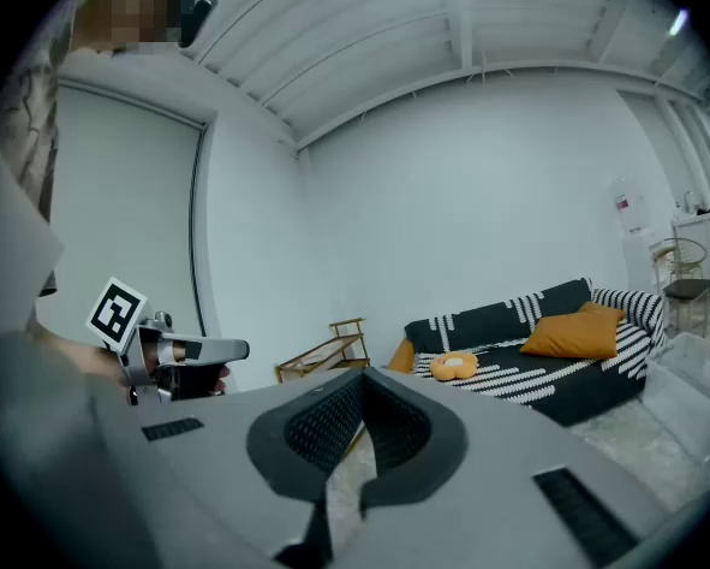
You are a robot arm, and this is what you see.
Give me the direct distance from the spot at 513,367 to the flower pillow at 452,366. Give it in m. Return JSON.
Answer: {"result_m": 0.360}
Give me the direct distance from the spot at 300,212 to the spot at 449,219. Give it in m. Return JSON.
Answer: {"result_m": 1.385}
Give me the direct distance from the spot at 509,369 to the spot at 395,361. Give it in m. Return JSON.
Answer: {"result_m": 0.682}
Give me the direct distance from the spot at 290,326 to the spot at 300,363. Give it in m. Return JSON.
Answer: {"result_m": 0.328}
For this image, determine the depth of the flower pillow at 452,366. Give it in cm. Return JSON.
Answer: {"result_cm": 95.2}
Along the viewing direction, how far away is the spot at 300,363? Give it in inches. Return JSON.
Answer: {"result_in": 41.6}
